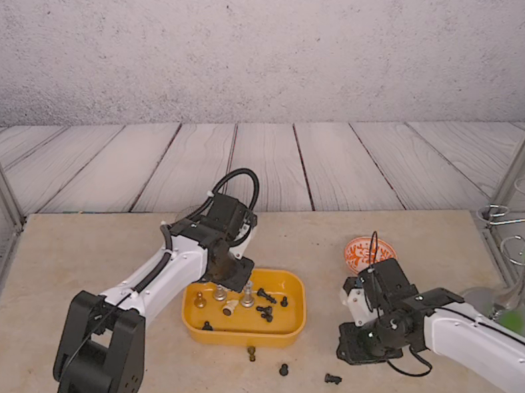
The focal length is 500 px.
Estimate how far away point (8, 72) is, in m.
0.990
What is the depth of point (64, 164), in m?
1.160
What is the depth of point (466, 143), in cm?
112.5
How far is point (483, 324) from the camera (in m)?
0.595
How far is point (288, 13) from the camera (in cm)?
90.8
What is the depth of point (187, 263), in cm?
69.2
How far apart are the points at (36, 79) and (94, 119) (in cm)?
13.4
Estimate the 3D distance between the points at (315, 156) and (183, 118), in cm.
31.2
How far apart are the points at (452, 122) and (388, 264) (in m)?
0.512
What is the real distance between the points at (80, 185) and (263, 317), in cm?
54.6
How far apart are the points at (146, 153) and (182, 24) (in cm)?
30.1
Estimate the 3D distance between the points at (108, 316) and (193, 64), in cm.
61.1
